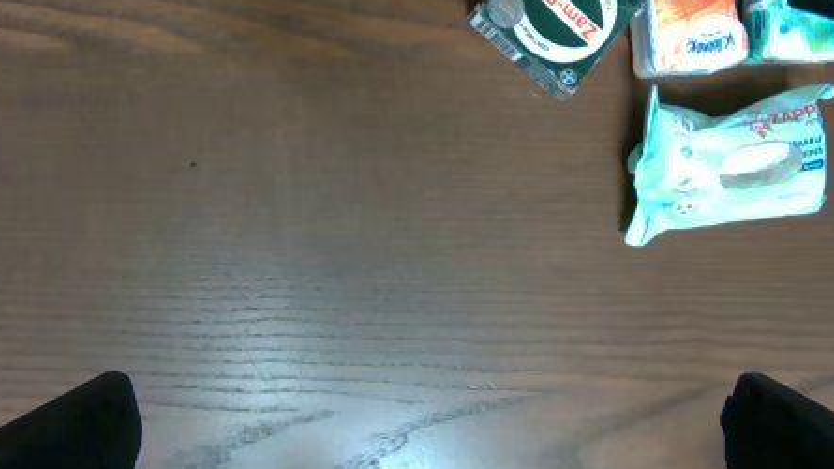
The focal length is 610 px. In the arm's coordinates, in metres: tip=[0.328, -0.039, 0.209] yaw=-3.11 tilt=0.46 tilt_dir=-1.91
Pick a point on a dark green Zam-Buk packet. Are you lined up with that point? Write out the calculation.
Dark green Zam-Buk packet: pixel (553, 15)
Where the gripper would land: (347, 248)
Error right in the image ≈ 0.097 m
Error up in the image ≈ 0.116 m
Image right, in the arm's axes = (cos(yaw), sin(yaw)) = (cos(-3.11), sin(-3.11)) = (-1.000, -0.032)
Image up, in the arm's axes = (-sin(yaw), cos(yaw)) = (0.032, -1.000)
Move = error right × image right + error up × image up = 0.097 × (-1.000, -0.032) + 0.116 × (0.032, -1.000) = (-0.093, -0.119) m
New position = tip + move = (0.328, -0.039) + (-0.093, -0.119) = (0.235, -0.158) m
Distance to move = √((-0.093)² + (-0.119)²) = 0.151 m
Lined up (within 0.02 m)? 0.151 ≥ 0.02, so no
